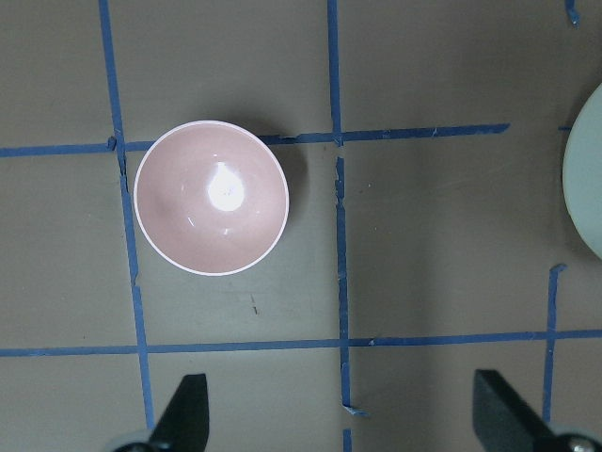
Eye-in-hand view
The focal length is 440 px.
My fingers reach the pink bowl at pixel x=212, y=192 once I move 11 cm to the left, 6 cm up and 33 cm forward.
